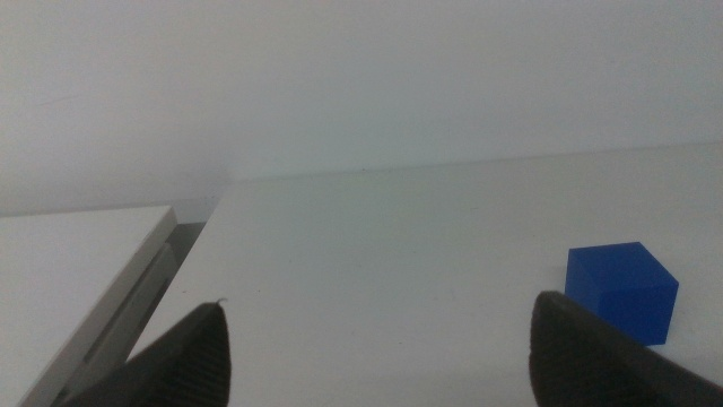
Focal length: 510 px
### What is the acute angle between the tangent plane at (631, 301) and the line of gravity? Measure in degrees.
1

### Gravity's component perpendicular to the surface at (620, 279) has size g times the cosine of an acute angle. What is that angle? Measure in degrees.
1

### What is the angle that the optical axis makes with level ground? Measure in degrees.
28

